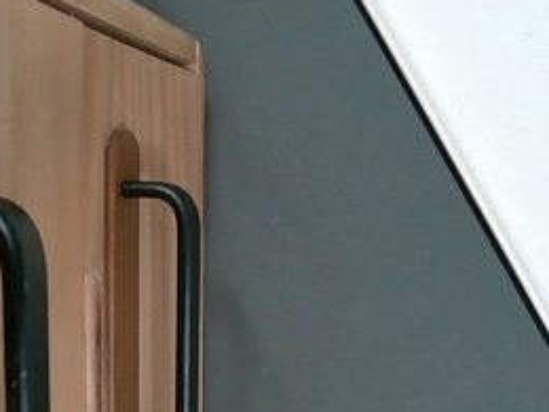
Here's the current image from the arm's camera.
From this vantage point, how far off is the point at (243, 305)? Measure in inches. 18.7 inches
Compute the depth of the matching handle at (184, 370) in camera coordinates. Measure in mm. 358 millimeters
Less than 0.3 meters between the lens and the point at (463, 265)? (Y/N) N
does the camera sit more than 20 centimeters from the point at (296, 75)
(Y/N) Y
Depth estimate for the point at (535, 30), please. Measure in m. 0.440 meters
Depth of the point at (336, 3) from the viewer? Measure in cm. 46.1 centimeters
